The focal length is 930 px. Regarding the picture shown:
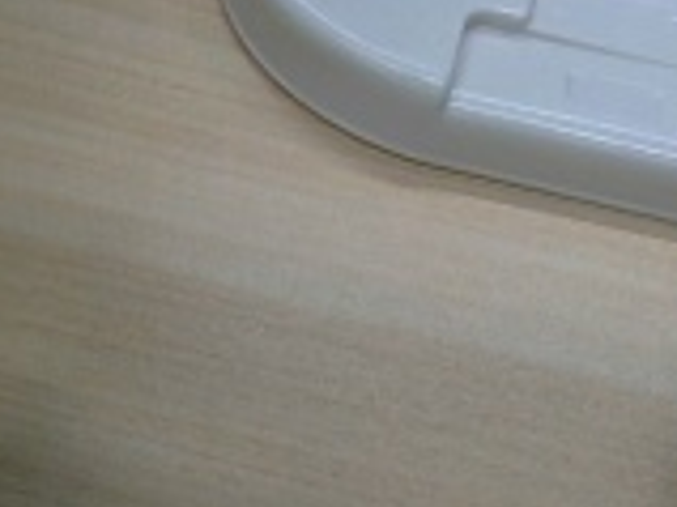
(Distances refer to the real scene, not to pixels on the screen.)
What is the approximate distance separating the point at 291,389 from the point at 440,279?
2.3 cm

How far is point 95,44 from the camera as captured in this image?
5.11 inches

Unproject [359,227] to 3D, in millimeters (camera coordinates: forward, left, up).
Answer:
(117, -2, 3)

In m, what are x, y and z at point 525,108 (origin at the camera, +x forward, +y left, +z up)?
(0.115, -0.022, 0.017)

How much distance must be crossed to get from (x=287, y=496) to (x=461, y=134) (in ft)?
0.16

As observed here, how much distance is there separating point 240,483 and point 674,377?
51 millimetres

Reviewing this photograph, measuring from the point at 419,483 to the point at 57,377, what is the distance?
43 mm

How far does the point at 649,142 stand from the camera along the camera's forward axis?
0.373 feet

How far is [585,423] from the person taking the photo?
105 millimetres

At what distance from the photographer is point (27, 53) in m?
0.13

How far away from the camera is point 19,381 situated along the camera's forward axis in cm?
10.3

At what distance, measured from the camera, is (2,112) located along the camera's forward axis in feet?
0.40

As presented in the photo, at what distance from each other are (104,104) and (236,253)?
0.03 metres

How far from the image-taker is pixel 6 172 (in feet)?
0.39

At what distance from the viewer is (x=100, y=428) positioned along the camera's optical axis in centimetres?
10.1

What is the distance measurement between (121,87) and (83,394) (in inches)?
1.77

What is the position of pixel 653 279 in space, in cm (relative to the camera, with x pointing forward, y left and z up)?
(11.5, -3.8, -0.3)

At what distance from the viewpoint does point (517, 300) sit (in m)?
0.11
